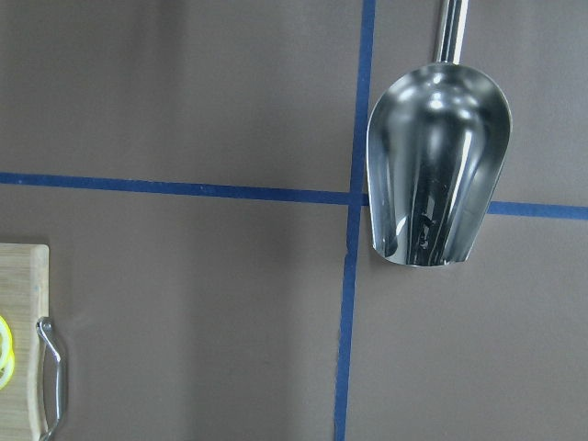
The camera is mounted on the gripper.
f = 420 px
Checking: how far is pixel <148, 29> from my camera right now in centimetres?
From the lens, pixel <148, 29> is about 35.5 cm away.
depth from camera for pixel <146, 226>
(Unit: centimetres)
The distance from the camera to pixel <146, 226> is 35.9 cm.
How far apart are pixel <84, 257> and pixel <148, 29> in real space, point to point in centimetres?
The segment joining pixel <84, 257> and pixel <148, 29> has a length of 20.1 cm.
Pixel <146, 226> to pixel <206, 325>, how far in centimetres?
Pixel <206, 325> lies at a distance from pixel <146, 226> of about 9.8 cm.
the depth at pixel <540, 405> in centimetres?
Pixel <540, 405> has a depth from the camera of 33.2 cm.
